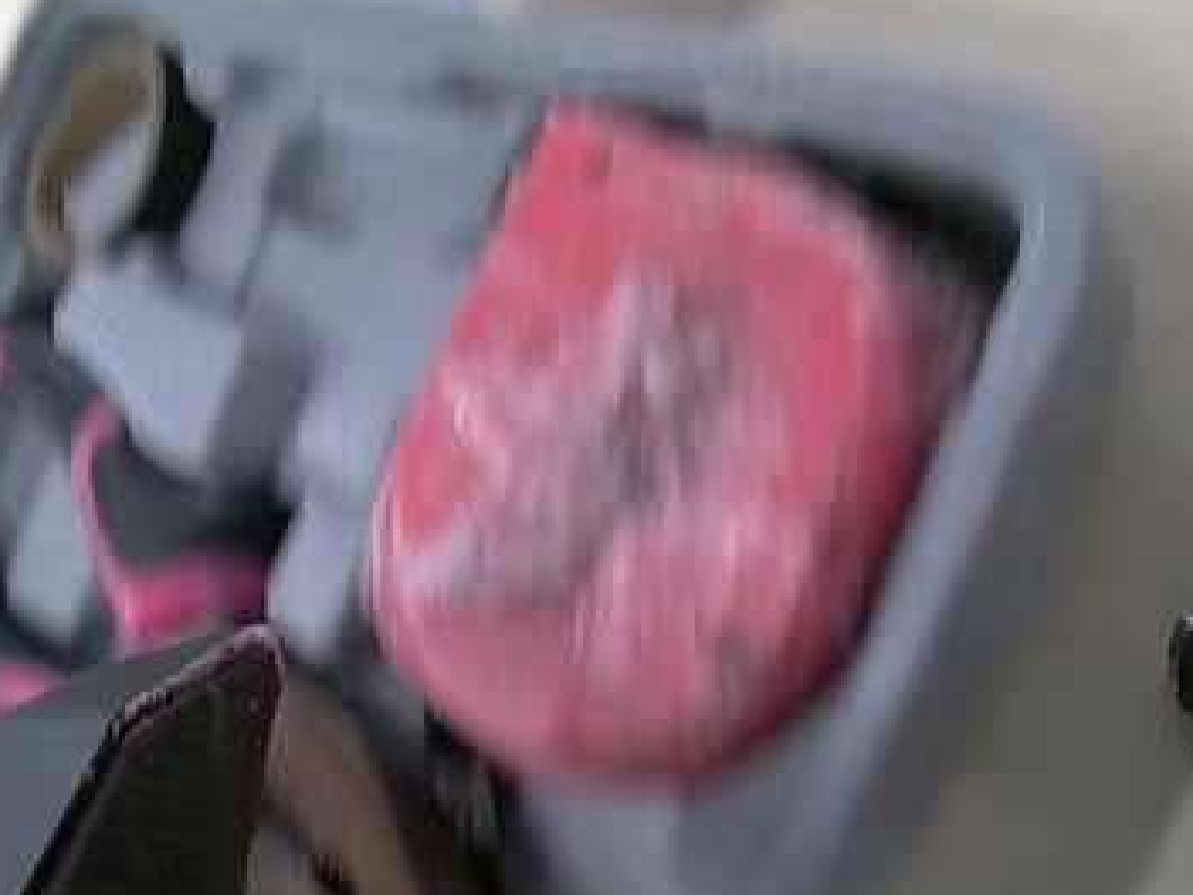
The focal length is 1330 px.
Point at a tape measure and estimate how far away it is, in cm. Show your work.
Pixel: (669, 439)
Edges: (520, 769), (795, 165)
Span in pixels = √((795 - 520)² + (769 - 165)²) = 664 px
Actual span ≈ 5.5 cm
Distance from the camera = focal length × actual span / span in pixels = 1330 × 5.5 / 664 = 11.0 cm
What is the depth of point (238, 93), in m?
0.194
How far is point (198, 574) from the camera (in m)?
0.160
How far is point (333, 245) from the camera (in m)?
0.168
